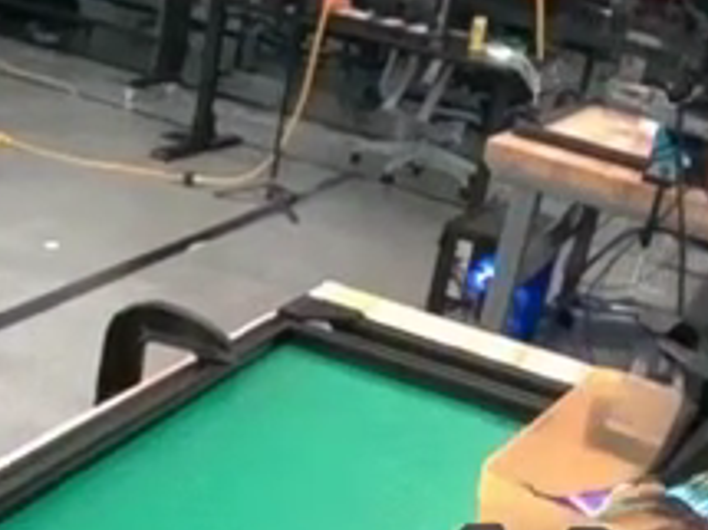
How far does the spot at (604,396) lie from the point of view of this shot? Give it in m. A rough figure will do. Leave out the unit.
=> 0.82
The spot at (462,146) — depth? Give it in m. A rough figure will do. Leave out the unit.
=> 4.85
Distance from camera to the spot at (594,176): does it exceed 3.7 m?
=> No.
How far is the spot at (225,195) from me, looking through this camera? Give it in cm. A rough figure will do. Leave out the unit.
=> 430
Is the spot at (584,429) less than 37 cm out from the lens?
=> No.
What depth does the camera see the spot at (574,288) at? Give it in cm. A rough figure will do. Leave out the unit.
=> 301
